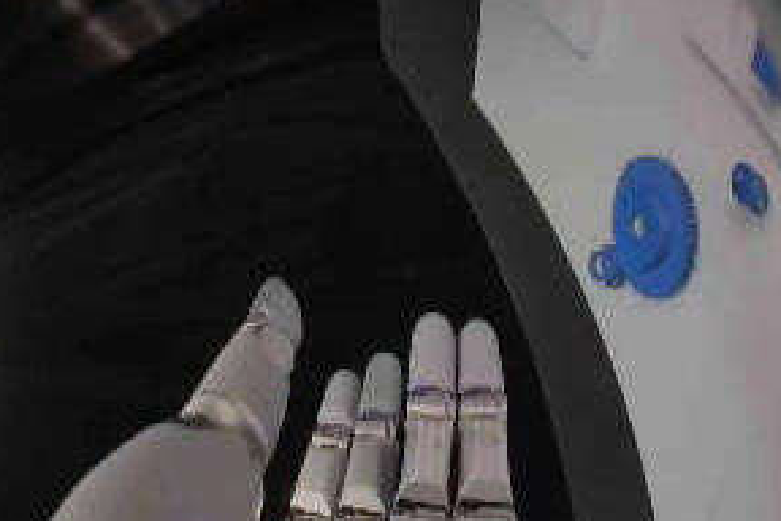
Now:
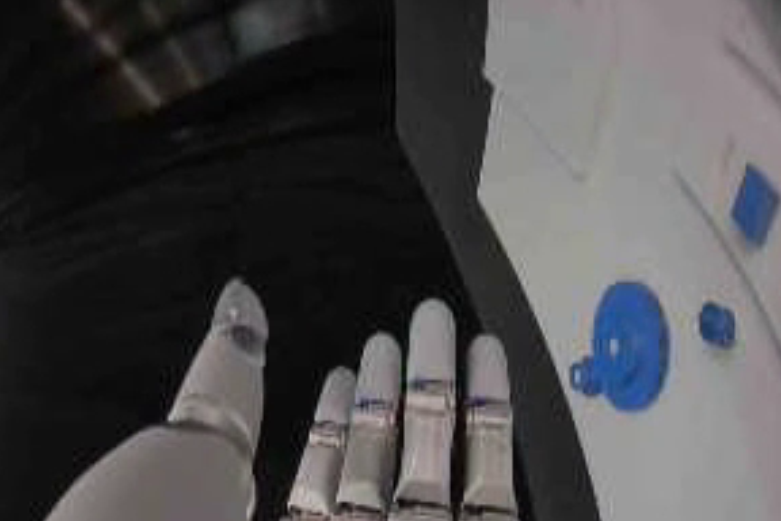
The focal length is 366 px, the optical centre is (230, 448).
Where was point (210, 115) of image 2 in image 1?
[184, 60]
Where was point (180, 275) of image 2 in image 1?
[163, 225]
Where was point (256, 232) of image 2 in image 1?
[239, 172]
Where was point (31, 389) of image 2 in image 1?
[19, 363]
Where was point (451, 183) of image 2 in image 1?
[445, 91]
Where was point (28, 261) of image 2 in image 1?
[8, 236]
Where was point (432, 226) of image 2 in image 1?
[423, 150]
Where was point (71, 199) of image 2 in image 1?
[47, 166]
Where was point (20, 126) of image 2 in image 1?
out of view
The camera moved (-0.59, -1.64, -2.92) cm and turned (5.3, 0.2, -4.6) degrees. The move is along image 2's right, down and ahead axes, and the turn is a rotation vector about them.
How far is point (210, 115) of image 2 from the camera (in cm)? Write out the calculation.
In image 1: (184, 60)
Lens distortion: too large to triangulate
Depth by eye ≈ 96.8 cm
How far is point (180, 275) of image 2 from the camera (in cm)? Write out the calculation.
In image 1: (163, 225)
Lens distortion: too large to triangulate
Depth by eye ≈ 89.6 cm
